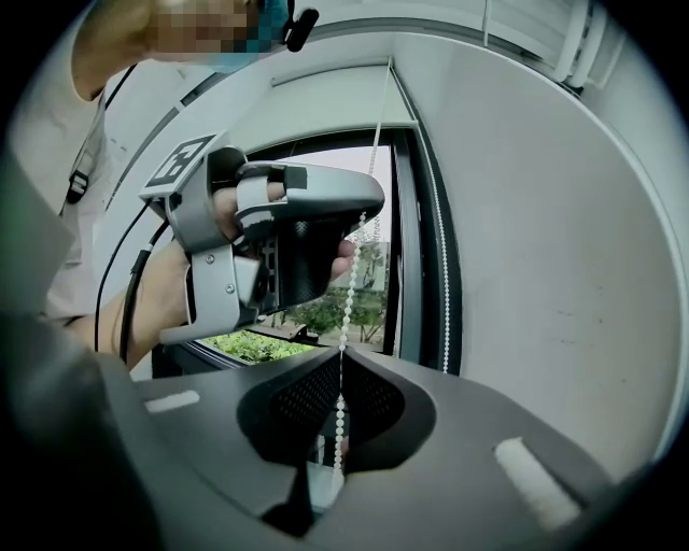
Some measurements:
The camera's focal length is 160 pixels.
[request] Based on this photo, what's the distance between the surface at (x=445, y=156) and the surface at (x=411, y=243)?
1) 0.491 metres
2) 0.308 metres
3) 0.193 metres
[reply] 3) 0.193 metres
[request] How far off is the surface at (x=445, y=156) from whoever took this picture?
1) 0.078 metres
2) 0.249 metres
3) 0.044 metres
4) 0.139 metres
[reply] 2) 0.249 metres
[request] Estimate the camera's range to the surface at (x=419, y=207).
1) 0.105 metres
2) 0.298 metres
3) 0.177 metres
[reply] 2) 0.298 metres
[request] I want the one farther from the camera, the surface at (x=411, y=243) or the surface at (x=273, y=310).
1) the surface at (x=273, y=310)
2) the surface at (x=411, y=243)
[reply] 2) the surface at (x=411, y=243)
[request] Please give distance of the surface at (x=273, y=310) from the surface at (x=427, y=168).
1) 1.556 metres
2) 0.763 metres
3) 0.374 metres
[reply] 3) 0.374 metres
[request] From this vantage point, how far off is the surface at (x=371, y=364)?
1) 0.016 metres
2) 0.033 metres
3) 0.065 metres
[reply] 3) 0.065 metres
